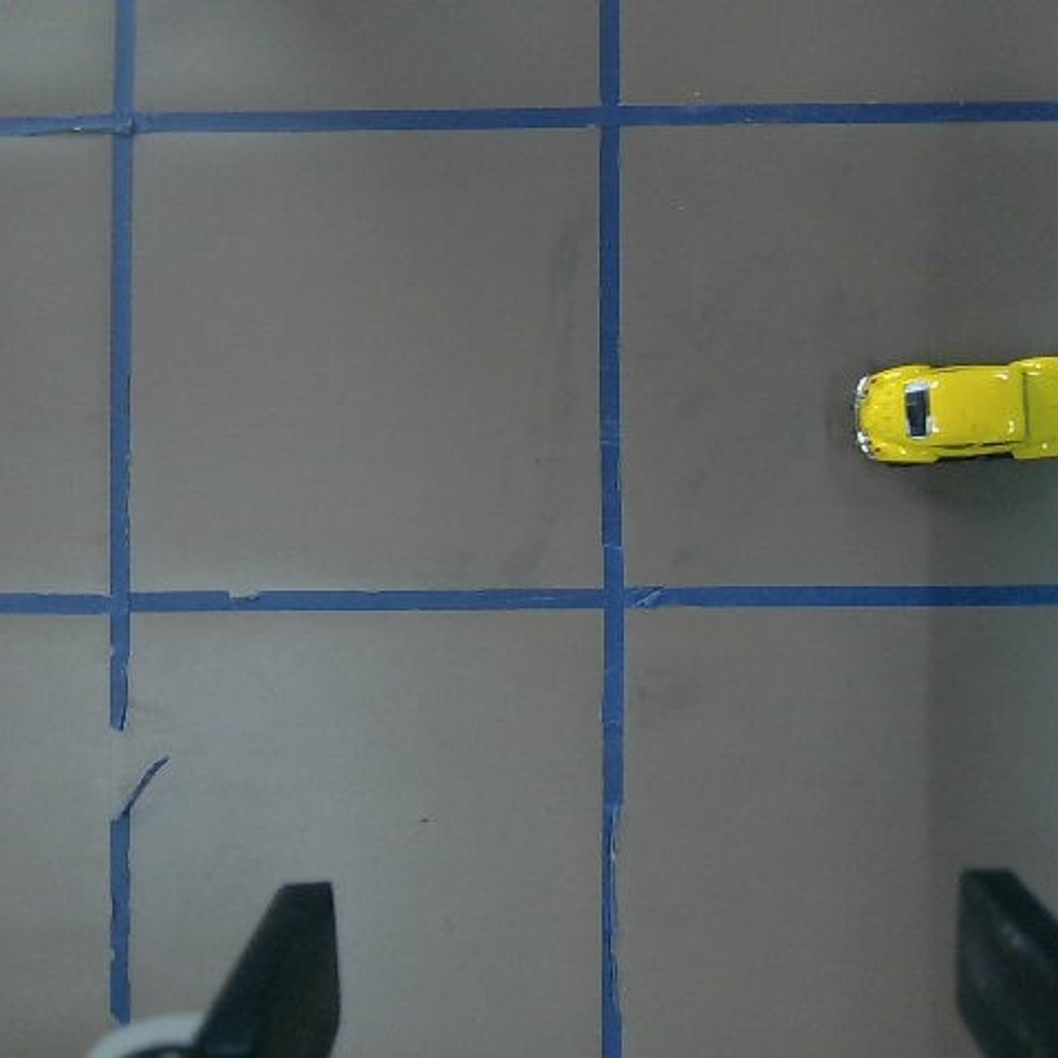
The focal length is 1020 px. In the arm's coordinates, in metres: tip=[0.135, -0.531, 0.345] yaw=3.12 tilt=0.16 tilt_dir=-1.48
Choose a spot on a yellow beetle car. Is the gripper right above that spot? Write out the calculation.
Yellow beetle car: pixel (1023, 408)
Spot straight below the gripper: (606, 690)
Offset right in the image ≈ 0.195 m
Offset up in the image ≈ 0.131 m
Image right, in the arm's axes = (cos(yaw), sin(yaw)) = (cos(3.12), sin(3.12)) = (-1.000, 0.022)
Image up, in the arm's axes = (-sin(yaw), cos(yaw)) = (-0.022, -1.000)
Move = offset right * image right + offset up * image up = 0.195 * (-1.000, 0.022) + 0.131 * (-0.022, -1.000) = (-0.198, -0.127) m
Target = tip + move = (0.135, -0.531) + (-0.198, -0.127) = (-0.063, -0.658) m
Distance to move = sqrt((-0.198)^2 + (-0.127)^2) = 0.235 m
Lined up (within 0.02 m)? 0.235 >= 0.02, so no
